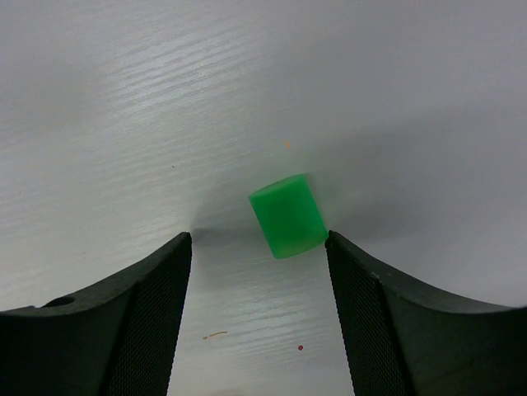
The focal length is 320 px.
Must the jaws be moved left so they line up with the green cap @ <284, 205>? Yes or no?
no
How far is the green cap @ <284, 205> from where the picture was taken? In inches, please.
5.4 inches
